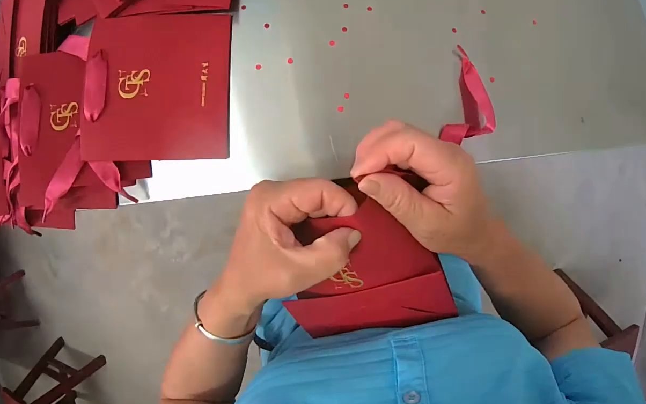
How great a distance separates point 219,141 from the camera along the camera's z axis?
0.918 ft

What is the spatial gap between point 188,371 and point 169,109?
9.62 inches

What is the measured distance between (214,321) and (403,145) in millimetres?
190

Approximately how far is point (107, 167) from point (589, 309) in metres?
1.313

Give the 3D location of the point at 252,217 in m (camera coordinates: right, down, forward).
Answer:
(-0.044, 0.010, 0.204)

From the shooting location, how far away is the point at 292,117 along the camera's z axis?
283 mm

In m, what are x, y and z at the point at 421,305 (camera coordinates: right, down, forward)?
(0.080, 0.084, 0.250)

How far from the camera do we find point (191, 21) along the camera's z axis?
10.16 inches

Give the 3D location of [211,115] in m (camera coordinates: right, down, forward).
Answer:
(-0.098, -0.076, 0.274)

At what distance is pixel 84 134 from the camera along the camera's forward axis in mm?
232

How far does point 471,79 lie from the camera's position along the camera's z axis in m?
0.273

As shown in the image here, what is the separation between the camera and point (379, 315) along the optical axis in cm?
26.6

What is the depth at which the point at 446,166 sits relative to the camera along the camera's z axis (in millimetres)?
193

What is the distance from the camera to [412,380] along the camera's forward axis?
0.207m

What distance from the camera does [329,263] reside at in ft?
0.630

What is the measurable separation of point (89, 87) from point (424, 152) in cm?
27.7
